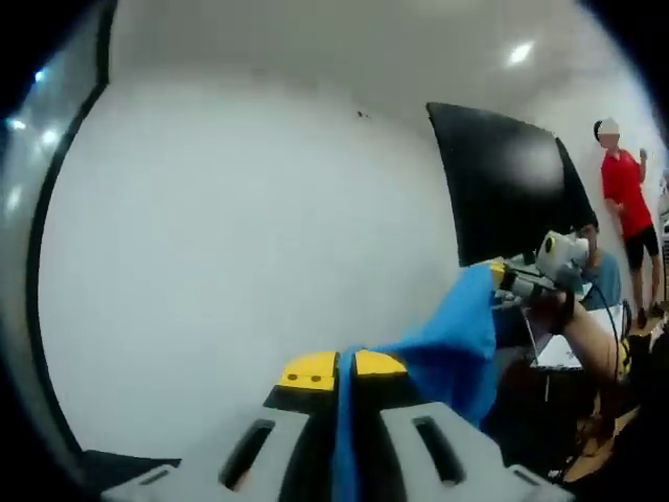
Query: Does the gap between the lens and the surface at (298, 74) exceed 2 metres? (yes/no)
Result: no
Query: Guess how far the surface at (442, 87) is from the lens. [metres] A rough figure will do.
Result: 1.23 metres, roughly.
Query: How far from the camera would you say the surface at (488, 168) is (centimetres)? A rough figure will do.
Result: Around 40 centimetres.
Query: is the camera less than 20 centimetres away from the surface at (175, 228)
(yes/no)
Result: no
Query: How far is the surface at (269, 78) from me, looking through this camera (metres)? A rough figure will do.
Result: About 0.95 metres.
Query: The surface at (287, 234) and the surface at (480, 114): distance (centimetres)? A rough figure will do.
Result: Estimated: 70 centimetres.
